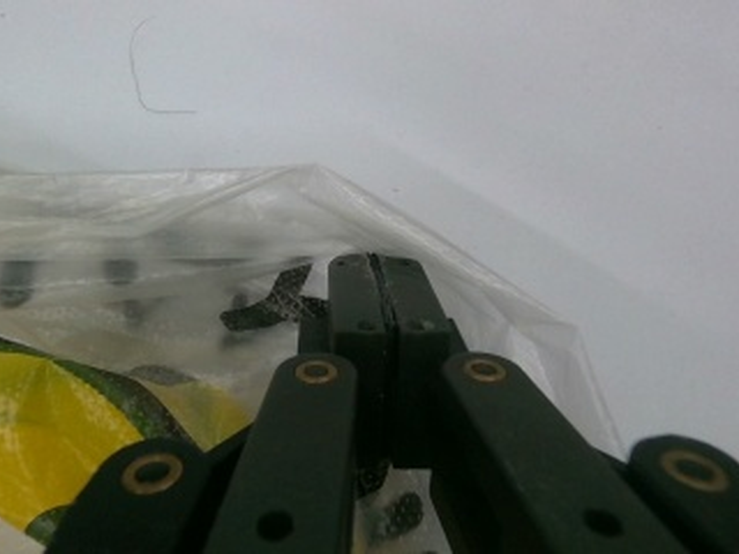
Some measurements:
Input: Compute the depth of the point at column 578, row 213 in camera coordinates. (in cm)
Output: 11.9 cm
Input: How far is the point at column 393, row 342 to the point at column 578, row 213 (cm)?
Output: 6.4 cm
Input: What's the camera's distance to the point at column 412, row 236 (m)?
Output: 0.104 m
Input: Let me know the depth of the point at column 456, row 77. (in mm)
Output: 129 mm
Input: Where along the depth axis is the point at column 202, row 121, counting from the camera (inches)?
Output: 5.0 in
